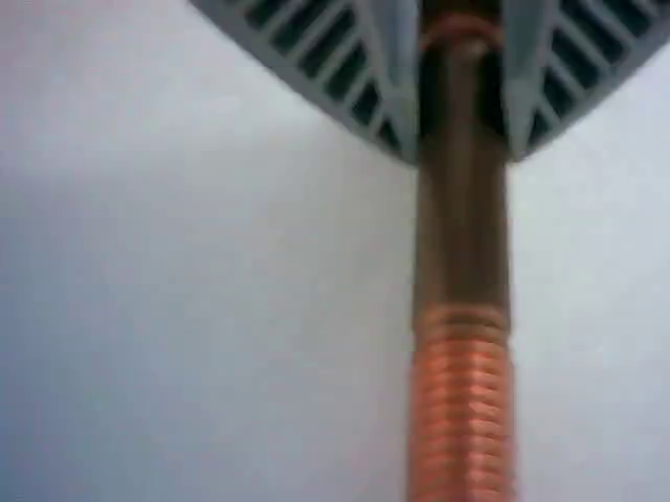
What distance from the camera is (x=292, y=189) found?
0.144 meters

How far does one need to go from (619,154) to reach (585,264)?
0.030m

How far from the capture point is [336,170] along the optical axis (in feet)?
0.449

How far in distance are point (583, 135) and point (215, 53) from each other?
0.097 meters

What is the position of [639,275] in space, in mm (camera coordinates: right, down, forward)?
(80, 7, 124)

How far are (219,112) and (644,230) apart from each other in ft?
0.389

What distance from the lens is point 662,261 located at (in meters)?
0.121

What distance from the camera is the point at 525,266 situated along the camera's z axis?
0.436ft

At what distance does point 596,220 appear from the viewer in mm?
121

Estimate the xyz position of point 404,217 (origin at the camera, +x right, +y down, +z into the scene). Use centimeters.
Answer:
(2.0, -1.0, 13.7)

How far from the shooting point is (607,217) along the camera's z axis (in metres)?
0.120

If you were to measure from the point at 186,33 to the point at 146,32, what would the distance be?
13 mm

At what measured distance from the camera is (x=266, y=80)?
0.425 feet

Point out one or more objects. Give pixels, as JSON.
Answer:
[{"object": "copper bolt", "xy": [460, 272]}]

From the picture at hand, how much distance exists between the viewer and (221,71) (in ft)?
0.435
